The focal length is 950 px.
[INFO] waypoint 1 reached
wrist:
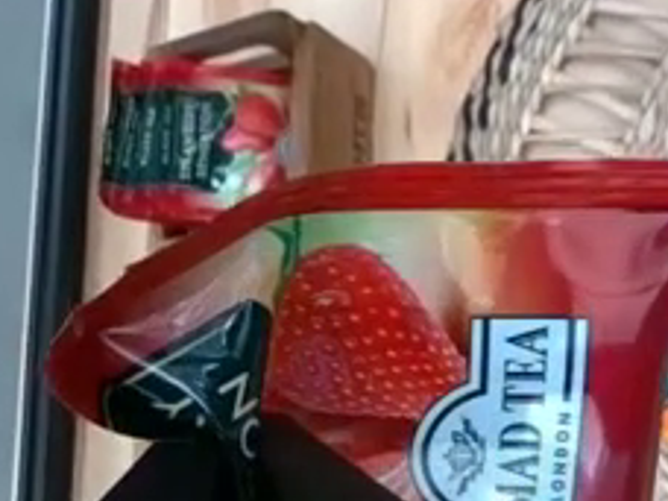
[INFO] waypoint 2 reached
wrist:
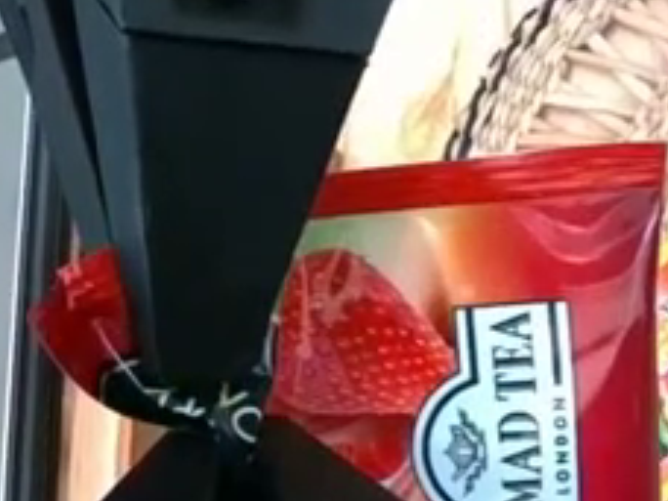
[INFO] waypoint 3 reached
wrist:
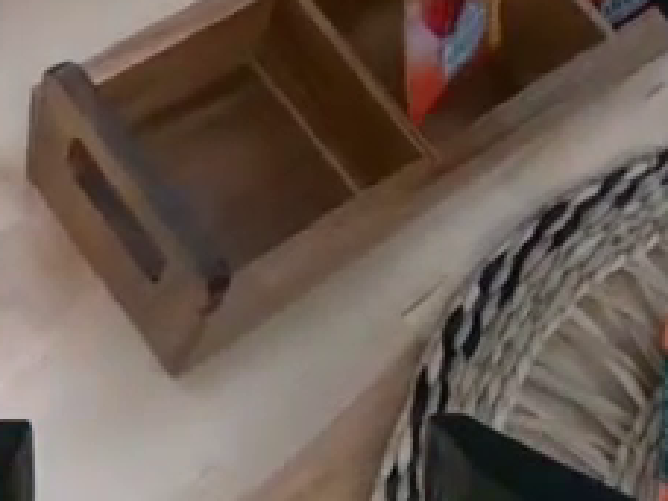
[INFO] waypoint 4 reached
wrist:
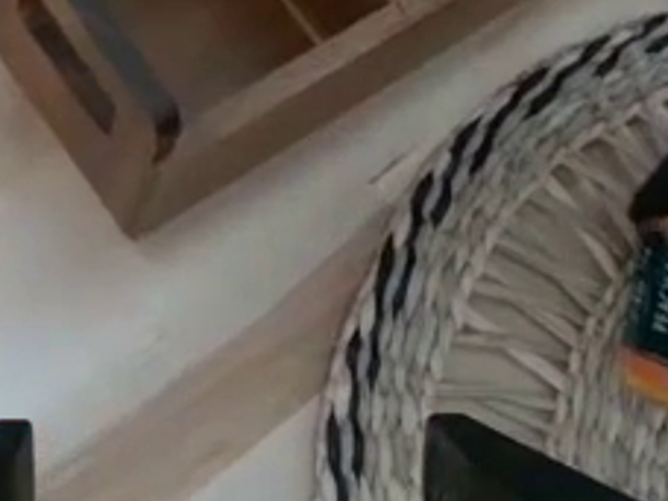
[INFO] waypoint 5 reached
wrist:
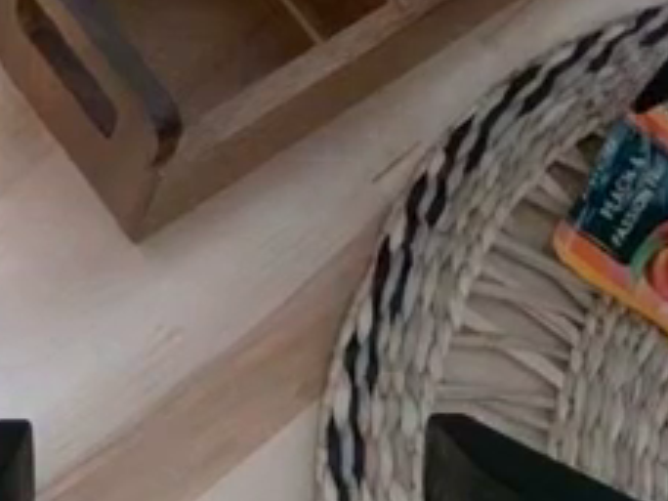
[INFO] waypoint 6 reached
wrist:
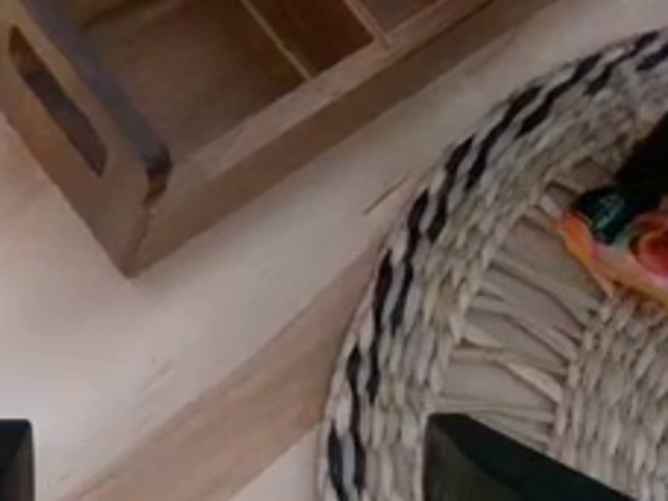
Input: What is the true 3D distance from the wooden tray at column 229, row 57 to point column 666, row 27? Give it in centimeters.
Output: 15.4 cm
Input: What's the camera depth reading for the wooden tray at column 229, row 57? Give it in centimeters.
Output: 28.9 cm
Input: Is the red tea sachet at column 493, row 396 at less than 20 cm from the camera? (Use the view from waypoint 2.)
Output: Yes
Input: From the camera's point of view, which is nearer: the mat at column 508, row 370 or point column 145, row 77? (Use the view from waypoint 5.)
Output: Point column 145, row 77
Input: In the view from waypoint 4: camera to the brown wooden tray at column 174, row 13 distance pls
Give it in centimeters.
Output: 27.8 cm
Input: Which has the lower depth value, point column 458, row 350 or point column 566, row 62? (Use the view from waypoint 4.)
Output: Point column 458, row 350
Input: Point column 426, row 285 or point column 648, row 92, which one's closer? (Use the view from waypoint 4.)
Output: Point column 426, row 285
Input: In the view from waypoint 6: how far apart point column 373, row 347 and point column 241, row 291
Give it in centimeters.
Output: 4.0 cm
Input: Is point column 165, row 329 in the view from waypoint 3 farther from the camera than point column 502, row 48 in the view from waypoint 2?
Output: No
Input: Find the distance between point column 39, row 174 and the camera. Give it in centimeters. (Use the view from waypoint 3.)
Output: 26.8 cm
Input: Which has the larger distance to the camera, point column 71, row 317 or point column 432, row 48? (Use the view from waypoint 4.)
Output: Point column 432, row 48
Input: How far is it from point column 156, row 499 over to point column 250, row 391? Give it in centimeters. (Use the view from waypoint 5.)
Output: 3.9 cm
